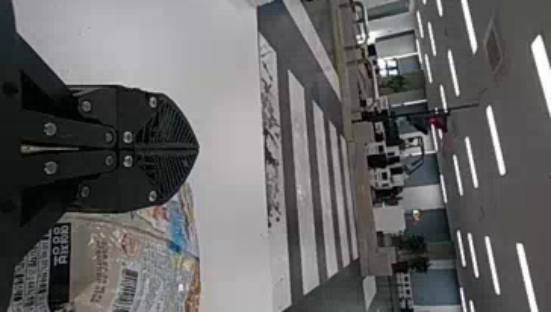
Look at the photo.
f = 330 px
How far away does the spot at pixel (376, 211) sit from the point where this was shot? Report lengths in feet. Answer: 27.0 ft
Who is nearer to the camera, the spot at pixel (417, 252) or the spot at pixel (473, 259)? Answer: the spot at pixel (473, 259)
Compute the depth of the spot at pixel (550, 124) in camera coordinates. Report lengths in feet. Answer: 11.7 ft
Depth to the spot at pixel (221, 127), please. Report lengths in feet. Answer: 1.6 ft
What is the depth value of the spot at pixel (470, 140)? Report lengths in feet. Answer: 25.0 ft
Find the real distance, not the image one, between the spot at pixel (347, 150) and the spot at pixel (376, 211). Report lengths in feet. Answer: 8.1 ft
